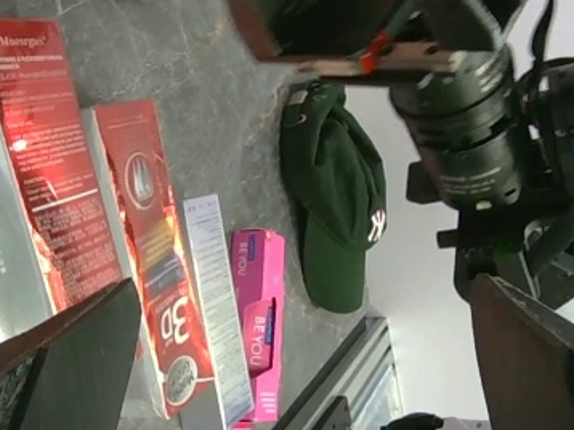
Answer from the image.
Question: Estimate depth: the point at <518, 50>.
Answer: 75.4 centimeters

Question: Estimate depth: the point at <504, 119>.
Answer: 28.7 centimeters

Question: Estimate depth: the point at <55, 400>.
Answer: 10.2 centimeters

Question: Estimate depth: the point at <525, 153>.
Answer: 30.2 centimeters

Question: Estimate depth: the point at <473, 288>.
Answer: 14.5 centimeters

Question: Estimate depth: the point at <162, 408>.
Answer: 38.8 centimeters

